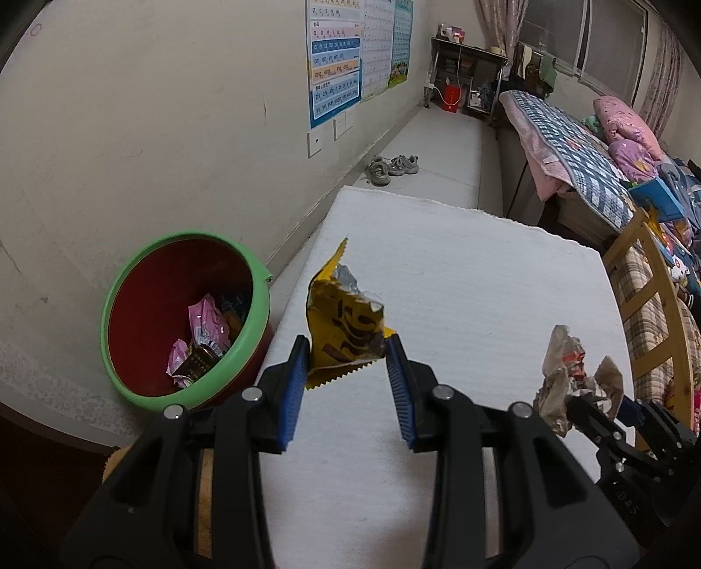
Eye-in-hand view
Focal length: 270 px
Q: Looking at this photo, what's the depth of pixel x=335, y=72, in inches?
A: about 27.8 inches
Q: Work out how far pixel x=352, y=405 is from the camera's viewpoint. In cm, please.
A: about 23.6 centimeters
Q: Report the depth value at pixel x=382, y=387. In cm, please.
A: about 24.8 centimeters
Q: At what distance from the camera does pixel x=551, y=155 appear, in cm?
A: about 60.7 centimeters
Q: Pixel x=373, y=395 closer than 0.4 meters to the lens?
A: yep
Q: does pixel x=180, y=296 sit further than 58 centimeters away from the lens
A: nope
